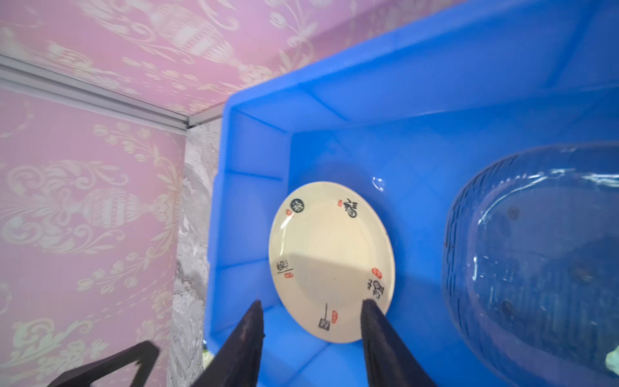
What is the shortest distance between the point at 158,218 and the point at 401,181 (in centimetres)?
57.5

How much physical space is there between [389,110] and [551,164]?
0.113 metres

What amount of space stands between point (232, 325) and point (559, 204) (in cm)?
29.3

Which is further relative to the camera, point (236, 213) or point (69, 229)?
point (69, 229)

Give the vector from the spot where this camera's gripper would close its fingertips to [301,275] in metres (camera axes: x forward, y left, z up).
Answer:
(0.163, 0.010, -0.045)

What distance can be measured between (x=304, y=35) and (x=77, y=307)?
0.624 metres

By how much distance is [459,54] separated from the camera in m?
0.122

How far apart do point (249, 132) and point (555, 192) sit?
0.257m

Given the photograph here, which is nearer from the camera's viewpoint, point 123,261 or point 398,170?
point 398,170

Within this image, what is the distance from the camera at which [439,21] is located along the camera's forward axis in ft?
0.360

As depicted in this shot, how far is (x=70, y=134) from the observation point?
421 mm

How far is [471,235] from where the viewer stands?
6.64 inches

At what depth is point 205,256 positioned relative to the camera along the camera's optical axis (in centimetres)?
42.1

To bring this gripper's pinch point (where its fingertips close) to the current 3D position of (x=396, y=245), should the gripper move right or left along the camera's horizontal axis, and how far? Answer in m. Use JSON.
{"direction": "right", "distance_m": 0.081}

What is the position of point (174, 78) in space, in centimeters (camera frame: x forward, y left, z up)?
(38.0, 23.6, 18.2)

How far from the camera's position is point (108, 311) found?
0.467 meters

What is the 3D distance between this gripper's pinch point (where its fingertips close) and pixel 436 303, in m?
0.139

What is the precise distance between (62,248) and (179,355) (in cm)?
30.0

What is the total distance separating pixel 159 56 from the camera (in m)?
0.322

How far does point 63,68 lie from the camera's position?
14.69 inches

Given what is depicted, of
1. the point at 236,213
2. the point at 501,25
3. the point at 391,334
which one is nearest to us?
the point at 391,334

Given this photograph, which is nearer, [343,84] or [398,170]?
[343,84]

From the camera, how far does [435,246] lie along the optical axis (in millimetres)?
183

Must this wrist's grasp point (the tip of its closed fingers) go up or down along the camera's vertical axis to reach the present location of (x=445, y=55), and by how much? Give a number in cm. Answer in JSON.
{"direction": "up", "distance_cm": 12.2}

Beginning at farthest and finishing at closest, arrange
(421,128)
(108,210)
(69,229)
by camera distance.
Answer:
(108,210)
(69,229)
(421,128)

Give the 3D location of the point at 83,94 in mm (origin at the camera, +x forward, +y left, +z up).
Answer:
(421, 440, 173)

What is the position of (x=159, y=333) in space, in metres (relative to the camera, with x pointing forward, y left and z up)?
(0.542, 0.376, -0.336)
